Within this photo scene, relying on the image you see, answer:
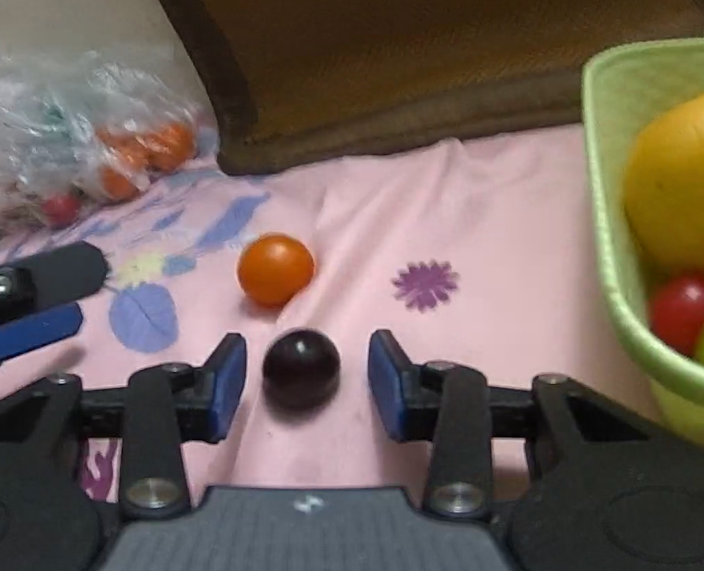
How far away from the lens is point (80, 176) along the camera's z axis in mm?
348

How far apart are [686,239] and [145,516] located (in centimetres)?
14.4

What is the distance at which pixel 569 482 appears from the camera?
61 mm

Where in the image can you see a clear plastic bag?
(39,133)

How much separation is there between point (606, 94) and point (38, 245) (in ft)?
1.26

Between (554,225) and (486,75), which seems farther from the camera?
(486,75)

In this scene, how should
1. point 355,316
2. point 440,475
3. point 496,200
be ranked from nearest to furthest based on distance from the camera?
point 440,475 < point 355,316 < point 496,200

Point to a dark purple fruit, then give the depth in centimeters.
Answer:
[301, 369], 15.6 centimeters

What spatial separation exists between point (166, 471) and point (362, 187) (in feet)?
0.68

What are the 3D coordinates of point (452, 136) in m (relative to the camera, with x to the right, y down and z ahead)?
(0.056, -0.081, 0.273)

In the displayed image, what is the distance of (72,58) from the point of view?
364 millimetres

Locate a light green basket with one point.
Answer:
(615, 221)

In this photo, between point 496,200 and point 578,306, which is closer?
point 578,306

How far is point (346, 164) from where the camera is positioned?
28.4 cm

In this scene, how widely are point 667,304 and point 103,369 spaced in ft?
0.72

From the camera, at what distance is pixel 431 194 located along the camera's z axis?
0.24 metres

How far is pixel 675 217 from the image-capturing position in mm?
125

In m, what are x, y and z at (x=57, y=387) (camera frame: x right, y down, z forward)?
(-0.052, 0.020, 0.081)

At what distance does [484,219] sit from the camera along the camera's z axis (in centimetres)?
21.3

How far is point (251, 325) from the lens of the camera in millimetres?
205
